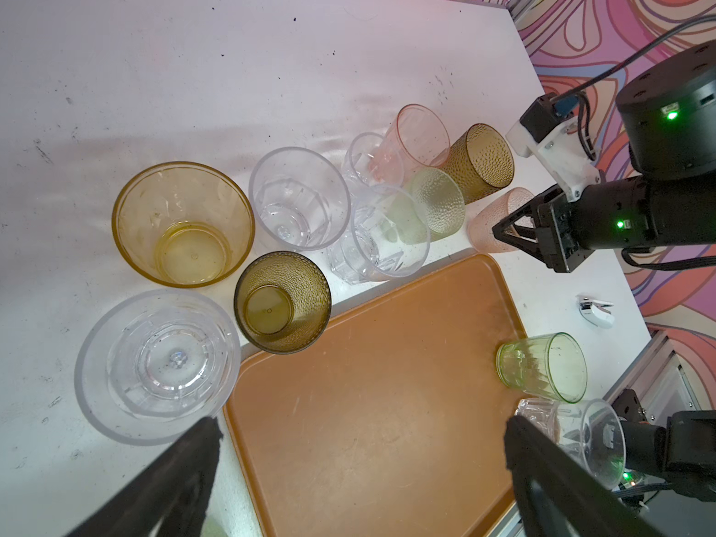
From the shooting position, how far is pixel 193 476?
8.3 centimetres

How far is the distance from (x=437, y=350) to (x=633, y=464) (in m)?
0.308

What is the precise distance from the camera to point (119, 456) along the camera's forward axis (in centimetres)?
23.6

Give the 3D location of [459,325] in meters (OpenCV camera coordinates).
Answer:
(0.132, 0.069, 0.398)

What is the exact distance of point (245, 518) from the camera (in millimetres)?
260

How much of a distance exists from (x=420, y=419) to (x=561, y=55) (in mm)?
749

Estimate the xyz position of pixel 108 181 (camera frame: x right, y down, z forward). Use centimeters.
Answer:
(-21.7, -7.1, 26.9)

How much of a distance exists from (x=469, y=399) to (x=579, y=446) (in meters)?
0.121

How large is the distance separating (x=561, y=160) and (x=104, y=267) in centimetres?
41.0

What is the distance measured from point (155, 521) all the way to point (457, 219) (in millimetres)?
326

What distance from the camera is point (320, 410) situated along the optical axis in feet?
0.990

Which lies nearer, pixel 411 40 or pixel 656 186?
pixel 656 186

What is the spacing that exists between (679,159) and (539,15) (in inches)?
26.29

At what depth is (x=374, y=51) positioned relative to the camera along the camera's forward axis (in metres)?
0.442

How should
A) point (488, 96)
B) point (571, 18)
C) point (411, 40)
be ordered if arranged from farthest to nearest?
1. point (571, 18)
2. point (488, 96)
3. point (411, 40)

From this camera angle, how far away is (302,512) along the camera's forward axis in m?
0.277

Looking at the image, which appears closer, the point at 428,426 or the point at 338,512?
the point at 338,512

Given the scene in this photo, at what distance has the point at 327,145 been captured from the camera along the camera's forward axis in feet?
1.223

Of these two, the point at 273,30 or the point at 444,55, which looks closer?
the point at 273,30

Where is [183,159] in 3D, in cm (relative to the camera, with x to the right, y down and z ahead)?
(-16.9, -9.9, 29.8)

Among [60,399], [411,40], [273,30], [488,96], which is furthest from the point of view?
[488,96]

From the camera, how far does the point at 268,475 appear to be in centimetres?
27.2

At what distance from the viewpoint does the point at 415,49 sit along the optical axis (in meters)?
0.483
